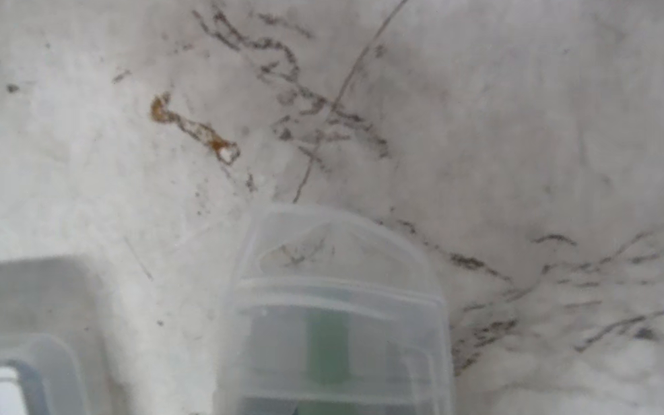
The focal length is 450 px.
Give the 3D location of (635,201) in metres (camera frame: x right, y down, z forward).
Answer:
(0.055, -0.001, 0.080)

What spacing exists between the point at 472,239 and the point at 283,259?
3.7 centimetres

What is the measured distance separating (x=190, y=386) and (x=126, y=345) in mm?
16

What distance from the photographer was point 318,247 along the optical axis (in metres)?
0.09

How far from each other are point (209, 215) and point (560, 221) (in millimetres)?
67

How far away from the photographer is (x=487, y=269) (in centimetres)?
8.5

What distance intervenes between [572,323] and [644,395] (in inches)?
0.79

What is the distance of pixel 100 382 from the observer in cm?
10.0

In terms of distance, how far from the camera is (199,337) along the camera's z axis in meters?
0.10

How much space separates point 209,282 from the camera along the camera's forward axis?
93 millimetres

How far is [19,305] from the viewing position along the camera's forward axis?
0.10m

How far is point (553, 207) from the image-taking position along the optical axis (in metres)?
0.08

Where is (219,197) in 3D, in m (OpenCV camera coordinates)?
(-0.022, -0.001, 0.091)

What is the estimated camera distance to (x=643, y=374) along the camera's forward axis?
3.23 inches

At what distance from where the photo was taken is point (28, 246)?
9.8 cm

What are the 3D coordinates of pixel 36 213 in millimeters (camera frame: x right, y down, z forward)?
(-61, 2, 97)

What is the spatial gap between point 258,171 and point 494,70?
0.152 feet

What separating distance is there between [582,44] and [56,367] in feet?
0.36
